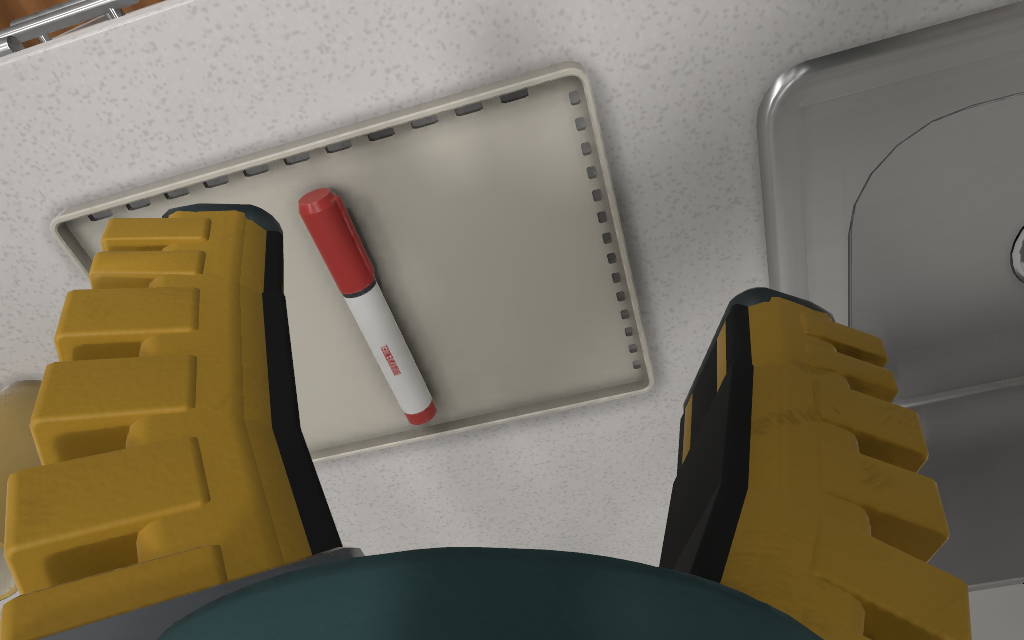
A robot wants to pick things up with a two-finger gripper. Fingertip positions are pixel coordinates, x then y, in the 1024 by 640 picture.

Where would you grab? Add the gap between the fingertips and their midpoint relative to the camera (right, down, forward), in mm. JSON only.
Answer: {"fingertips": [[363, 83], [387, 160]], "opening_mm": 34, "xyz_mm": [-57, -83, 289]}

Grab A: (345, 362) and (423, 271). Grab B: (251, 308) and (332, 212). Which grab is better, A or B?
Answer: A

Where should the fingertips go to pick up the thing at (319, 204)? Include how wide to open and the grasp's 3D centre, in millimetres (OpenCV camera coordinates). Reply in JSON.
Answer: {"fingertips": [[342, 318], [413, 300]], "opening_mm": 38, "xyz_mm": [-67, -5, 342]}

